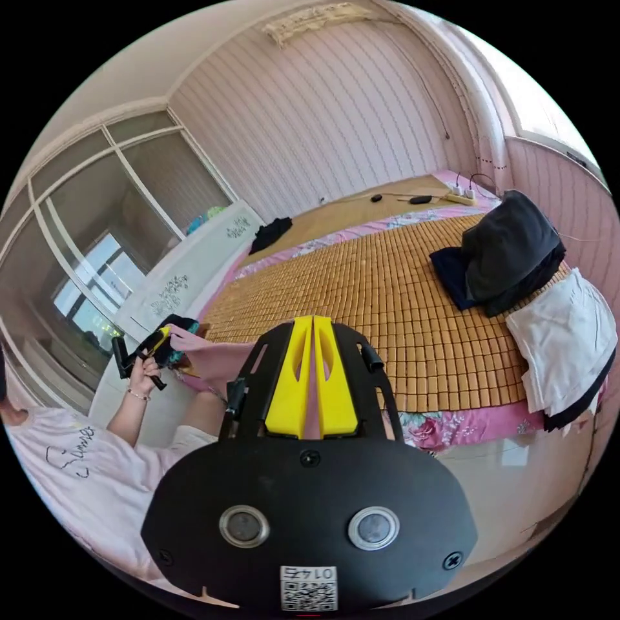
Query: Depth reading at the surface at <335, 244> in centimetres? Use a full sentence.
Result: The camera depth at the surface at <335, 244> is 102.9 cm.
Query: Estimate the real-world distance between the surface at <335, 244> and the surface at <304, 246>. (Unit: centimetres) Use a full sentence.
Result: As the crow flies, the surface at <335, 244> to the surface at <304, 246> is 28.4 cm.
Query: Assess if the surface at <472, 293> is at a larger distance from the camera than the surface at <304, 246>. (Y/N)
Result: N
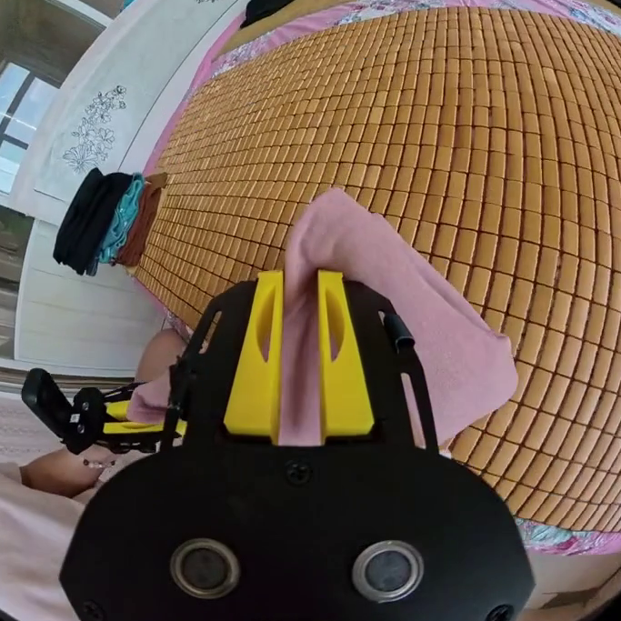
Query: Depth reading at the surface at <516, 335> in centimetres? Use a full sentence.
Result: The camera depth at the surface at <516, 335> is 23.3 cm.
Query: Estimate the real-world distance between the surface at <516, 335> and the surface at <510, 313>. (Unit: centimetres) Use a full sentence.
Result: As the crow flies, the surface at <516, 335> to the surface at <510, 313> is 2.6 cm.
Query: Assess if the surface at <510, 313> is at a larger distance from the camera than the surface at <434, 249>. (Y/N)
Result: N
